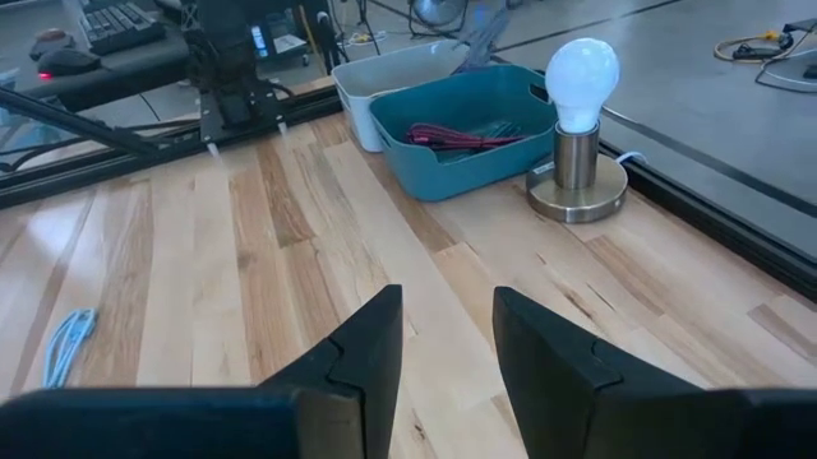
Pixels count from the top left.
(1) Measure the teal bin at (480, 101) to the white bin at (370, 77), straight line.
Solution: 17.7 cm
(2) What would you say the width of the white bulb at (582, 68) is?
Solution: 5.6 cm
(3) Who is nearer to the camera, the white bulb at (582, 68) or the white bin at (370, 77)?
Solution: the white bulb
